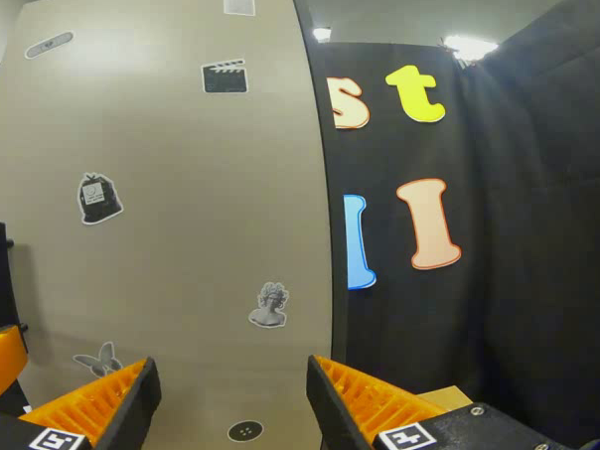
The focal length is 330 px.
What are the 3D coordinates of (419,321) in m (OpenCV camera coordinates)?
(0.379, 0.326, 0.884)

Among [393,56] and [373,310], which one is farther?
[393,56]

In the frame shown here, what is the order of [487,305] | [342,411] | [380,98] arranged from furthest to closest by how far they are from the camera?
[380,98], [487,305], [342,411]

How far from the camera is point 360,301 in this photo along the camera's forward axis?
2.942ft

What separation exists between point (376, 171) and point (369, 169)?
0.027 metres

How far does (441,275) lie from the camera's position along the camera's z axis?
2.993 ft

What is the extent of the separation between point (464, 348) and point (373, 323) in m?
0.356

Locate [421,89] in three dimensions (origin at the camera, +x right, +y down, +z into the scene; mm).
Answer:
(509, -584, 1084)

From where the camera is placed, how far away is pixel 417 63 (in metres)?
1.116

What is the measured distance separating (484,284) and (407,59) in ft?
3.357

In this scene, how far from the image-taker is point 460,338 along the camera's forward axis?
86.9cm

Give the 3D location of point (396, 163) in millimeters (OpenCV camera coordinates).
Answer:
(330, -226, 1007)

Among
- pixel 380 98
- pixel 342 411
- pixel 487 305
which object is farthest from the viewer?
pixel 380 98

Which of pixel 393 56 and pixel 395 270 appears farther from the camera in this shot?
pixel 393 56

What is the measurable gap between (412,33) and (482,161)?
2.494ft

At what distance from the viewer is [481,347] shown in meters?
0.859

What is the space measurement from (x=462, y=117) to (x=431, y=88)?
0.584 ft

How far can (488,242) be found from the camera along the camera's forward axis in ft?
3.003

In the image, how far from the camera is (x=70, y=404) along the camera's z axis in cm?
7.1

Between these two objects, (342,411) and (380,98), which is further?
(380,98)

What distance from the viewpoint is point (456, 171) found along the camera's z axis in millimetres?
992

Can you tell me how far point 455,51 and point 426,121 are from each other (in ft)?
1.801

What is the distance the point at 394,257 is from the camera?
0.928m
